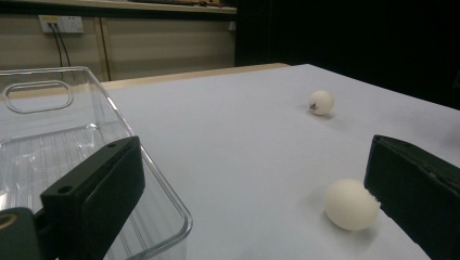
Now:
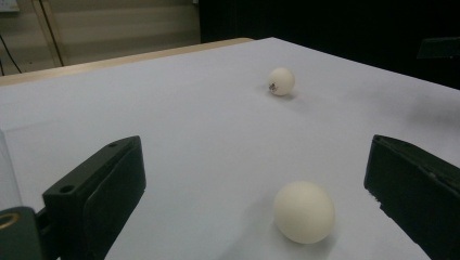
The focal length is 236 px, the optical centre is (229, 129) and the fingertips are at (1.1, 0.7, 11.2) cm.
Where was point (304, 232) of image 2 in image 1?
[351, 220]
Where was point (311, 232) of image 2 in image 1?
[358, 220]
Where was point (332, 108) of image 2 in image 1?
[369, 129]
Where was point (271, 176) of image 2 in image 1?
[317, 179]
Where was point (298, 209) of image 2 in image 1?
[347, 199]
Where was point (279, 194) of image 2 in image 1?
[328, 189]
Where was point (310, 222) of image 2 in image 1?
[356, 212]
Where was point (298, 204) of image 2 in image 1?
[347, 195]
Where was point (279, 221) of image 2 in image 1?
[329, 210]
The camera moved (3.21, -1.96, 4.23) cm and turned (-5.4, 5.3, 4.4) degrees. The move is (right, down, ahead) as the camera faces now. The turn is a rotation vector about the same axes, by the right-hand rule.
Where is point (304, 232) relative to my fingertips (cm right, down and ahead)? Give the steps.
Same point in image 1: (351, 220)
Lens distortion: small
With the camera's turn undone = (351, 220) rotated by (5.4, -5.3, -4.4) degrees = (327, 184)
Shift in y = 184 − 232 = -48 px
Pixels from centre = 184 − 129 = 55 px
Depth = (focal length × move down − pixels from centre × move ahead) / shift = (236 × (-1.96) − 55 × 4.23) / (-48) = (-462.56 − 232.65) / (-48) = -695.21 / (-48) = 14.5 cm
Right of the camera = (x − centre x) × depth / focal length = (304 − 229) × 14.5 / 236 = 4.6 cm
Down from the camera = (y − centre y) × depth / focal length = (232 − 129) × 14.5 / 236 = 6.3 cm
Offset = (right, down, depth) − fingertips = (4.6, 6.3, 14.5) − (1.1, 0.7, 11.2) = (3.5, 5.6, 3.3) cm
Between the fingers? no
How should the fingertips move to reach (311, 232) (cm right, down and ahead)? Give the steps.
Same point in image 1: (358, 220)
Lens distortion: small
With the camera's turn undone = (358, 220) rotated by (5.4, -5.3, -4.4) degrees = (333, 183)
Shift in y = 183 − 232 = -49 px
Pixels from centre = 183 − 129 = 54 px
Depth = (focal length × move down − pixels from centre × move ahead) / shift = (236 × (-1.96) − 54 × 4.23) / (-49) = (-462.56 − 228.42) / (-49) = -690.98 / (-49) = 14.1 cm
Right of the camera = (x − centre x) × depth / focal length = (311 − 229) × 14.1 / 236 = 4.9 cm
Down from the camera = (y − centre y) × depth / focal length = (232 − 129) × 14.1 / 236 = 6.2 cm
Offset = (right, down, depth) − fingertips = (4.9, 6.2, 14.1) − (1.1, 0.7, 11.2) = (3.8, 5.5, 2.9) cm
Between the fingers? no
